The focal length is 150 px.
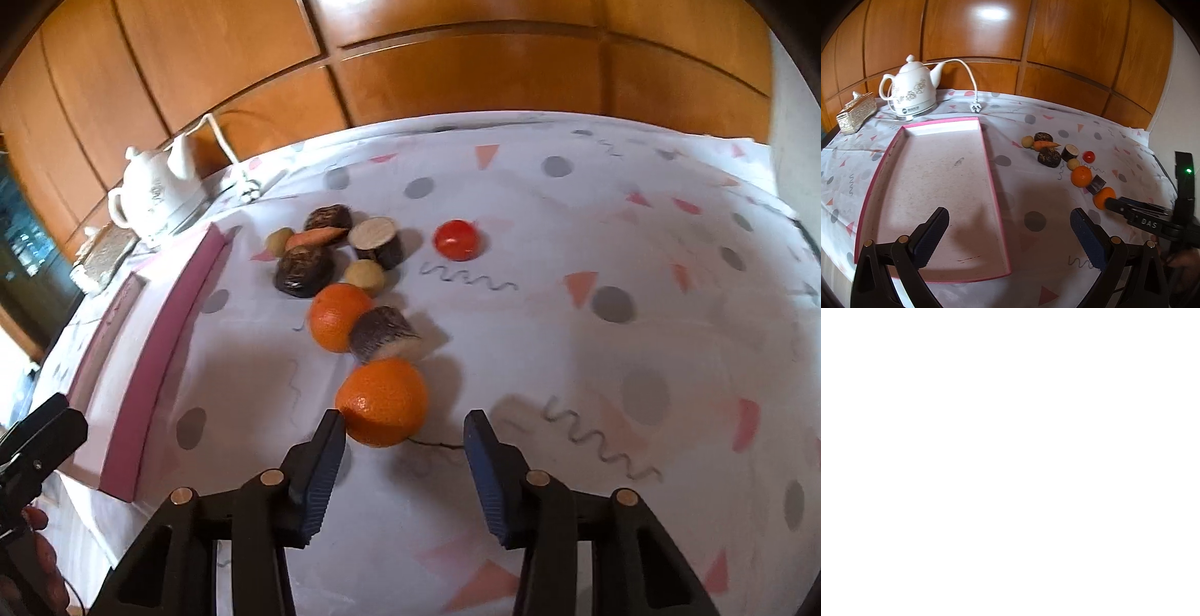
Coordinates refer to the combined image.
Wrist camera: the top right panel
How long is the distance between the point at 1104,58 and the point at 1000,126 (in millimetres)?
486

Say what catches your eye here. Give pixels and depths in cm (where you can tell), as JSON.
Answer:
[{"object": "white kettle", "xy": [913, 95], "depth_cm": 30.1}, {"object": "tissue box", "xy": [856, 114]}, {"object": "loose plug", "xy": [976, 108], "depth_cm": 38.6}, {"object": "shallow pink-rimmed tray", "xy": [989, 181]}, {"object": "orange", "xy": [1102, 195], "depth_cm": 20.2}]

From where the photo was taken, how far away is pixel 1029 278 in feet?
0.41

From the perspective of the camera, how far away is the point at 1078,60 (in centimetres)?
37.5

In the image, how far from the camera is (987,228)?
0.529 feet

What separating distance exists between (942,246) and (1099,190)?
0.25 meters

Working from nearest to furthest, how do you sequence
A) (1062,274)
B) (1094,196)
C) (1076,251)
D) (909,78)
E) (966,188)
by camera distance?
(1062,274) → (1076,251) → (966,188) → (1094,196) → (909,78)

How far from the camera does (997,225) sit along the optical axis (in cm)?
15.8

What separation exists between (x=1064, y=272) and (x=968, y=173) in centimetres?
19.4

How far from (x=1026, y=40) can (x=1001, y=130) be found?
340 millimetres

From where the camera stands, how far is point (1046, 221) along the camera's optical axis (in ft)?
0.60

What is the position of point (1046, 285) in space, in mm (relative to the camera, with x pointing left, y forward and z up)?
(-41, 119, -135)

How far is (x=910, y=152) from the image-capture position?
237mm

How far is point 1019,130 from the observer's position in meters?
0.34

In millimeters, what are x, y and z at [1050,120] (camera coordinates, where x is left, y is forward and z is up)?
(-114, 383, 124)

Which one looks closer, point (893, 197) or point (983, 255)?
point (983, 255)

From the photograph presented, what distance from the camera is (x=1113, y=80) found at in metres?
0.40

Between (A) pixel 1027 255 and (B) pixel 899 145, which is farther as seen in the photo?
(B) pixel 899 145
